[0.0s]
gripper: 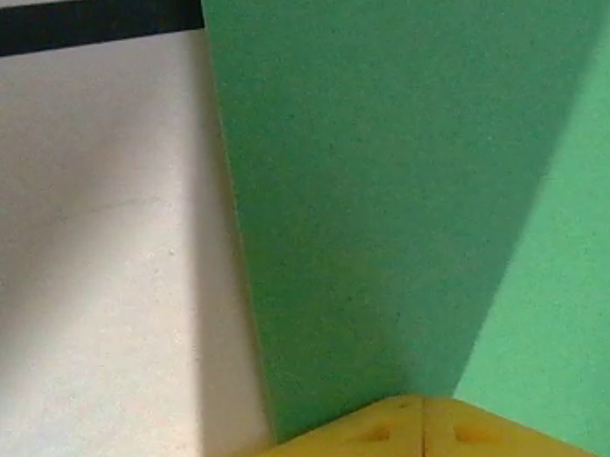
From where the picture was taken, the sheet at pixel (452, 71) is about 86 millimeters away.
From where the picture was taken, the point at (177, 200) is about 72 millimeters away.
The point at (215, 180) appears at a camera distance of 74 millimeters.
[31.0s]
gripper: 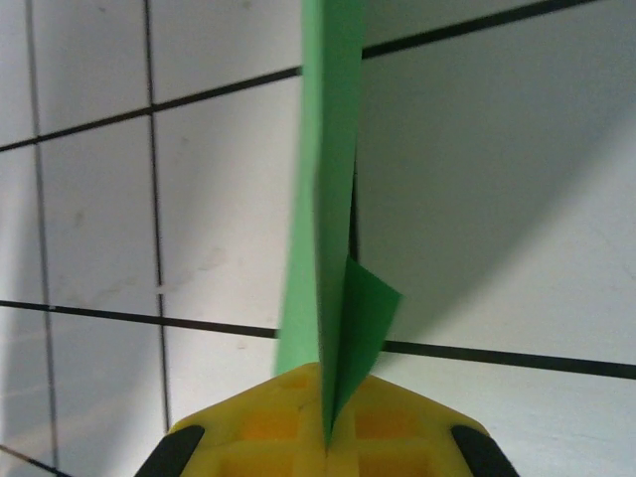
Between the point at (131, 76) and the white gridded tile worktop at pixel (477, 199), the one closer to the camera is the white gridded tile worktop at pixel (477, 199).
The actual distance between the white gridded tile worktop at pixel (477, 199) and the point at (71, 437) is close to 257 millimeters.
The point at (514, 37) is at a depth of 112 millimeters.
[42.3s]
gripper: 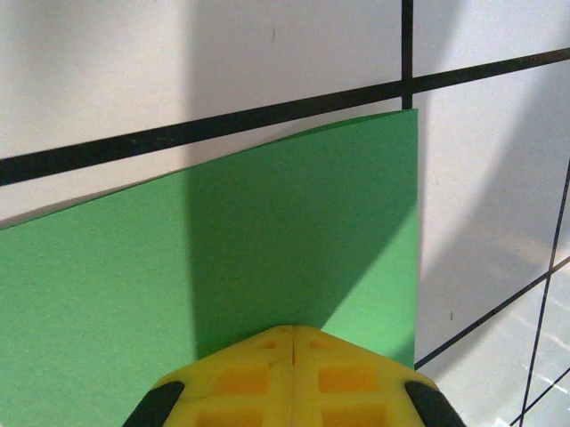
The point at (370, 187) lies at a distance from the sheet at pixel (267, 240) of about 31 millimeters.
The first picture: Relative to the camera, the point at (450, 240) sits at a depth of 92 millimeters.
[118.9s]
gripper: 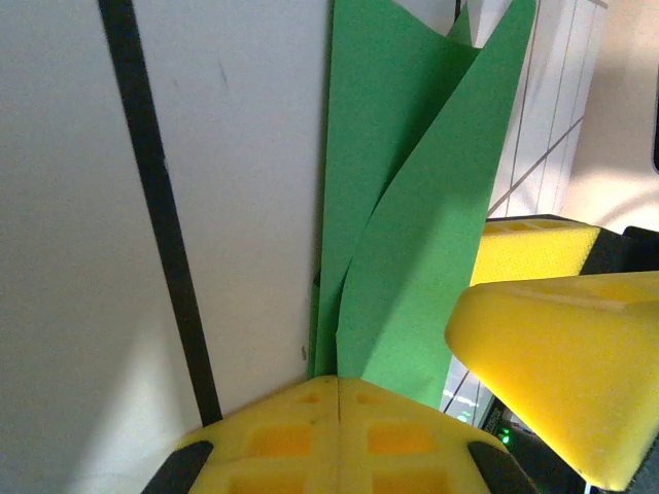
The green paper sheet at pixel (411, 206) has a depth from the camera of 97 millimeters.
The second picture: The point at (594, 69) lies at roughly 104 millimeters from the camera.
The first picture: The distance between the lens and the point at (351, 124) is 80 millimeters.
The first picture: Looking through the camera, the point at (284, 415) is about 84 millimeters away.
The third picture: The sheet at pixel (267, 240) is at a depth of 79 millimeters.
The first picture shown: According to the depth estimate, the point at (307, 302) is 83 millimeters from the camera.
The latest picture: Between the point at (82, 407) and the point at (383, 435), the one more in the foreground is the point at (82, 407).
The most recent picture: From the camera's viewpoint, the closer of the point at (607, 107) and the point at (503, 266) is the point at (503, 266).
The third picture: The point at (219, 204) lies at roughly 71 millimeters from the camera.
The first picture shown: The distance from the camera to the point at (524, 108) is 94 millimeters.
